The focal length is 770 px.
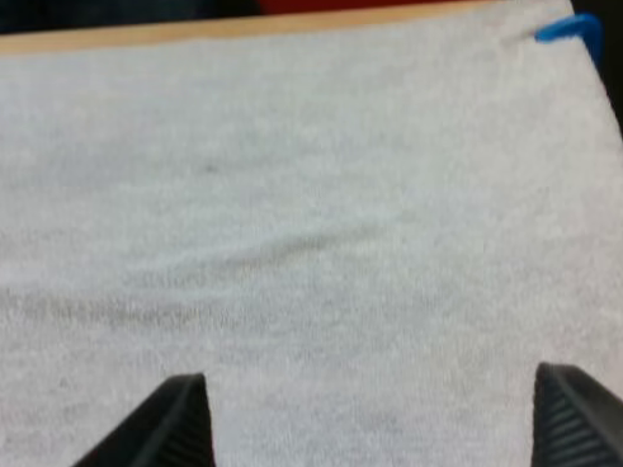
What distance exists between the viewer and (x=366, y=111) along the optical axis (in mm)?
600

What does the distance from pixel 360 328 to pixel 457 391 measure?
69 millimetres

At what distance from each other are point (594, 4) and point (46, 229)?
771mm

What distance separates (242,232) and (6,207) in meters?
0.18

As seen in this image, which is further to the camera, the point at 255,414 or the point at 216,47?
the point at 216,47

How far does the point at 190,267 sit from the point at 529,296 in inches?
8.23

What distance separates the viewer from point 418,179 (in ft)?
1.74

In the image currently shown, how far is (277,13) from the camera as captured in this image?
1.03 m

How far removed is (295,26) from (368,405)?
0.42m

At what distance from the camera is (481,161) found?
537 millimetres

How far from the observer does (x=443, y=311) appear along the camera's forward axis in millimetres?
440

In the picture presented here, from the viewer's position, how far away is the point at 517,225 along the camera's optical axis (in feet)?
1.59

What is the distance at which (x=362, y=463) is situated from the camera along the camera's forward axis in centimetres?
37.5

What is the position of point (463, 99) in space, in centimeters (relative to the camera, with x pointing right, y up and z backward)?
(11.7, 10.3, -59.4)

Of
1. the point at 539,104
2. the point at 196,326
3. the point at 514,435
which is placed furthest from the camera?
the point at 539,104

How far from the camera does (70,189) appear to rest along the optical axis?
1.867 feet

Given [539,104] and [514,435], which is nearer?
[514,435]

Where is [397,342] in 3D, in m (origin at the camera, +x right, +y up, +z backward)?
(0.048, -0.061, -0.428)

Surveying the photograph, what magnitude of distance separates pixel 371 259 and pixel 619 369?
15.7 centimetres

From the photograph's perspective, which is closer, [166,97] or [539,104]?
[539,104]

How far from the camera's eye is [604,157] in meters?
0.52

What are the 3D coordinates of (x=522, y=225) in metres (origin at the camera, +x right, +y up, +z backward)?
(0.133, 0.005, -0.485)

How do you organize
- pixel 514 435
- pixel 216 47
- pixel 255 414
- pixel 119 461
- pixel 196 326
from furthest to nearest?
pixel 216 47 → pixel 196 326 → pixel 255 414 → pixel 514 435 → pixel 119 461
